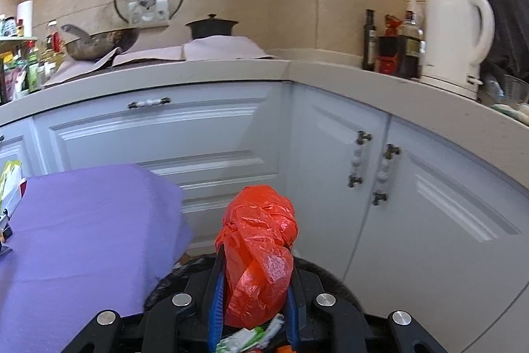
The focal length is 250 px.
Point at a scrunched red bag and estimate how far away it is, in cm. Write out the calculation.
Pixel: (259, 254)
Edge pixels: (224, 252), (292, 261)
Size in the image = √((292 − 224)² + (261 − 252)²) = 69 px
True size ≈ 2.9 cm
Depth = focal length × true size / size in the image = 250 × 2.9 / 69 = 10.5 cm
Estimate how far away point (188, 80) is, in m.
0.60
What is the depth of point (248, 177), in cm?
82.7
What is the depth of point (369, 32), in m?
0.68
